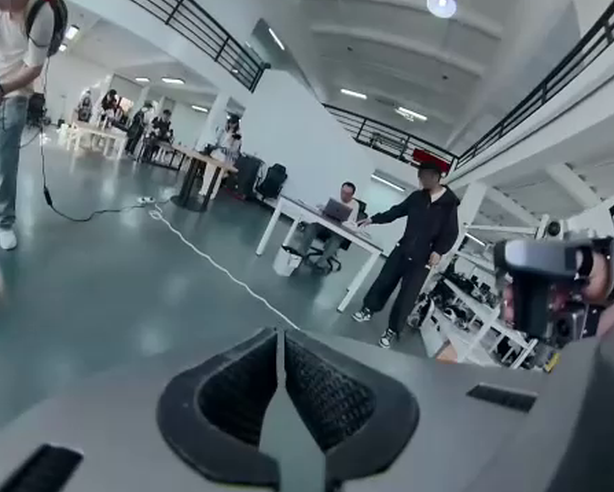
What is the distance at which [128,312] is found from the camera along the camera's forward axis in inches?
33.52

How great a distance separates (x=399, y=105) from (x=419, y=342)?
8877 millimetres

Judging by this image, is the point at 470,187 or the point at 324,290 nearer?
the point at 324,290

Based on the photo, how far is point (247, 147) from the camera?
504.1 cm

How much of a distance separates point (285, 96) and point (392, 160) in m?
3.350

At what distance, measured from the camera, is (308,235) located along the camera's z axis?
288.9 cm

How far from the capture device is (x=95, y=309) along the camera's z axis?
72.4cm

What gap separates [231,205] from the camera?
3799 millimetres

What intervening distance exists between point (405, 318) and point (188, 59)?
585.4 cm

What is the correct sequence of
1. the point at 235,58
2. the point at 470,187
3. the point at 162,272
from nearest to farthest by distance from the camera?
the point at 162,272
the point at 470,187
the point at 235,58

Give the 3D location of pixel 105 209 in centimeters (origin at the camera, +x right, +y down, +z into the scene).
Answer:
(-192.5, -31.9, 143.5)

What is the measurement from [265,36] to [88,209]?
7280 mm

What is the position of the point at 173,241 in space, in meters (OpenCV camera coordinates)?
(-1.226, -0.029, 1.687)

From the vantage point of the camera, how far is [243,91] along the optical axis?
15.441ft

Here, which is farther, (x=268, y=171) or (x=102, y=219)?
(x=268, y=171)

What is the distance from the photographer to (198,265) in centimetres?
158.2

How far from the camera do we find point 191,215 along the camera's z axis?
2424 mm
